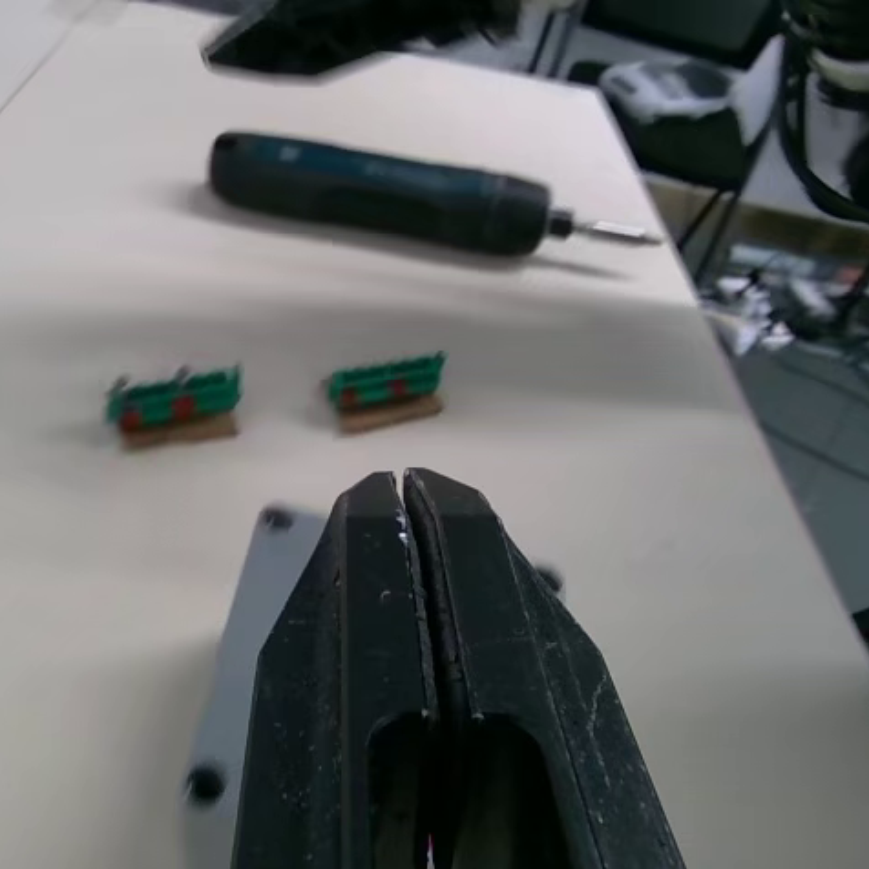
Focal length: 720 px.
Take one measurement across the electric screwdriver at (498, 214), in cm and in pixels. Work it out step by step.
Physical span ≈ 24.0 cm
Edge pixels: (211, 161), (655, 243)
Span in the image = √((655 - 211)² + (243 - 161)²) = 452 px
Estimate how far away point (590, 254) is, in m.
0.374
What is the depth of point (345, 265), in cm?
33.2
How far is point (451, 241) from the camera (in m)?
0.353
